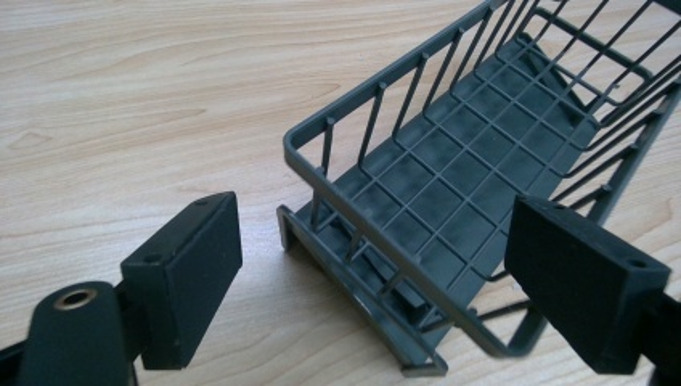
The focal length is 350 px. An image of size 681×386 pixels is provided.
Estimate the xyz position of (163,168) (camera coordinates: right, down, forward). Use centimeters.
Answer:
(-11.0, -1.6, 21.5)

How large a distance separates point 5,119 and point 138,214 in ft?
0.37

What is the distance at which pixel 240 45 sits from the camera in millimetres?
273

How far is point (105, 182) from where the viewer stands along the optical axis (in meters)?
0.21

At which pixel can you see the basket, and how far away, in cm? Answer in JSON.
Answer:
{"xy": [473, 151], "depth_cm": 24.2}

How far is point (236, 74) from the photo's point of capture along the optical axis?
258mm

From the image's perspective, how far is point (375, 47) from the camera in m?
0.29

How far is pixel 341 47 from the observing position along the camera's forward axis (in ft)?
0.94

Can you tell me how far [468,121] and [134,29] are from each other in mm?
265

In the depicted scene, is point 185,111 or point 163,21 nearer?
point 185,111

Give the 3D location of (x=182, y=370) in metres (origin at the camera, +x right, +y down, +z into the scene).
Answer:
(-0.077, 0.086, 0.168)

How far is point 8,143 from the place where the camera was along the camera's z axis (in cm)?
21.0

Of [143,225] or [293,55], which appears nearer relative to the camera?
[143,225]

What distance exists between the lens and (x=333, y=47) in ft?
0.93

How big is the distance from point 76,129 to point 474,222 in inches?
10.28

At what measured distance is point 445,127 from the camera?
0.26 metres

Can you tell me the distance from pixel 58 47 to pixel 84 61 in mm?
24
